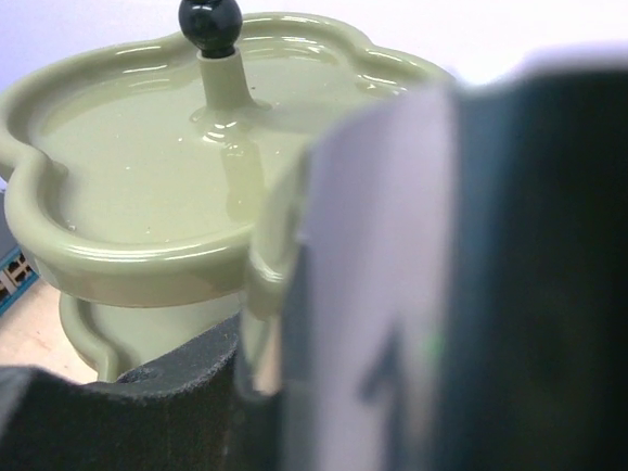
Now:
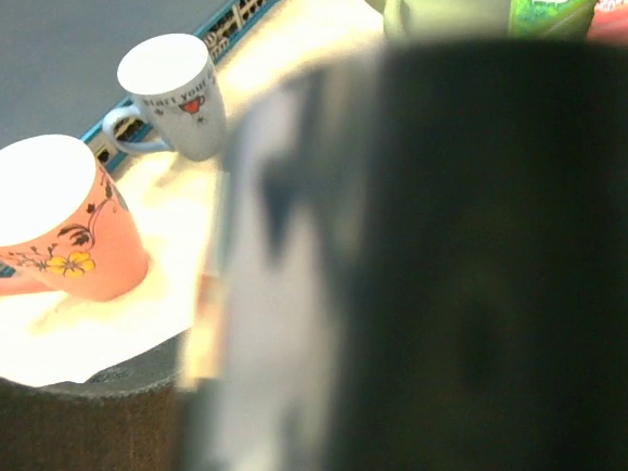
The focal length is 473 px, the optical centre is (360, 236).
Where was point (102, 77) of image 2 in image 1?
out of view
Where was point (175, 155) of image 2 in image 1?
out of view
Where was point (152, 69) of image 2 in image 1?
out of view
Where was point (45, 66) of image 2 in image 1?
out of view
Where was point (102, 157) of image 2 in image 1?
out of view
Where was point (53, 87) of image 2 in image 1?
out of view
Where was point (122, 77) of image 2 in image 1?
out of view
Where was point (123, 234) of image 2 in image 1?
out of view
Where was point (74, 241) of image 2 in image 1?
out of view
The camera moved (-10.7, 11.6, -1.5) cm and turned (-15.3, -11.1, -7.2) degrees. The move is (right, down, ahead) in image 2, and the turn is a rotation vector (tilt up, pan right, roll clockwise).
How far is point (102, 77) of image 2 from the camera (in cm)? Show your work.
Same point in image 1: out of view, so can't triangulate
Depth: about 42.3 cm
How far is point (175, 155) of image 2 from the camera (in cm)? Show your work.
Same point in image 1: out of view, so can't triangulate
Depth: about 42.3 cm
